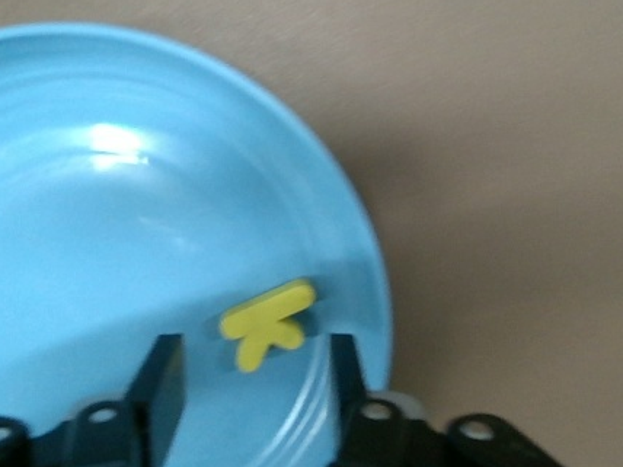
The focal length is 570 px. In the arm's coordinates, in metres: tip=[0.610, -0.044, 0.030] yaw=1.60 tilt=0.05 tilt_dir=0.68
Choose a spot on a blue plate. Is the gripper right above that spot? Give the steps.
Blue plate: at (50, 195)
Spot straight below the gripper: (256, 329)
Error right in the picture ≈ -0.068 m
Error up in the picture ≈ 0.046 m
Picture right, in the arm's axes = (cos(yaw), sin(yaw)) = (cos(1.60), sin(1.60)) = (-0.029, 1.000)
Picture up, in the arm's axes = (-sin(yaw), cos(yaw)) = (-1.000, -0.029)
Move = error right · picture right + error up · picture up = -0.068 · (-0.029, 1.000) + 0.046 · (-1.000, -0.029) = (-0.044, -0.069) m
New position = tip + move = (0.610, -0.044) + (-0.044, -0.069) = (0.566, -0.113) m
Length of the move = √((-0.044)² + (-0.069)²) = 0.082 m
Lined up (within 0.02 m)? 0.082 ≥ 0.02, so no
